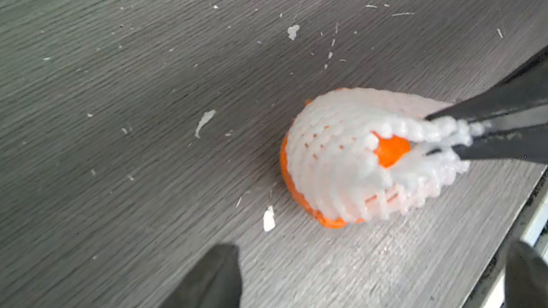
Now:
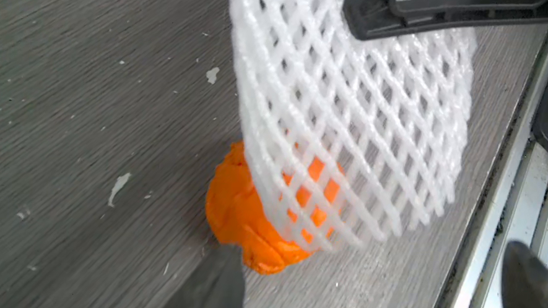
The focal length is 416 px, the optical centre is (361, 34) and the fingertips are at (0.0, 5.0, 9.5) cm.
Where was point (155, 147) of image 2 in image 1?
[238, 90]
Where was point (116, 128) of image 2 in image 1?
[206, 67]
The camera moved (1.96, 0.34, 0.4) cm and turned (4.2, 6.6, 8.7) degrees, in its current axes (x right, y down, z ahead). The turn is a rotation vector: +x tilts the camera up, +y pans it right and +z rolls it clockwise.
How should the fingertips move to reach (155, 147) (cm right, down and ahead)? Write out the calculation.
In image 1: (238, 90)
Lens distortion: small
Corrected for the turn = (238, 90) rotated by (-4.2, -6.6, -8.7) degrees = (195, 147)
Parallax in x = 195 − 155 = 40 px
Pixels from centre = 195 − 361 = -166 px
Depth = (focal length × move right − pixels from centre × move ahead) / parallax = (416 × 1.96 − (-166) × 0.4) / 40 = (815.36 − (-66.4)) / 40 = 881.76 / 40 = 22.0 cm
Right of the camera ≈ -10.9 cm
Down from the camera ≈ 5.6 cm
Offset = (right, down, depth) − fingertips = (-10.9, 5.6, 22.0) − (0.0, 5.0, 9.5) = (-10.9, 0.6, 12.5) cm
Between the fingers? no
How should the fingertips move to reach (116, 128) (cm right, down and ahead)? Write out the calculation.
In image 1: (206, 67)
Lens distortion: small
Corrected for the turn = (206, 67) rotated by (-4.2, -6.6, -8.7) degrees = (157, 129)
Parallax in x = 157 − 116 = 41 px
Pixels from centre = 157 − 361 = -204 px
Depth = (focal length × move right − pixels from centre × move ahead) / parallax = (416 × 1.96 − (-204) × 0.4) / 41 = (815.36 − (-81.6)) / 41 = 896.96 / 41 = 21.9 cm
Right of the camera ≈ -13.0 cm
Down from the camera ≈ 4.6 cm
Offset = (right, down, depth) − fingertips = (-13.0, 4.6, 21.9) − (0.0, 5.0, 9.5) = (-13.0, -0.4, 12.4) cm
Between the fingers? no
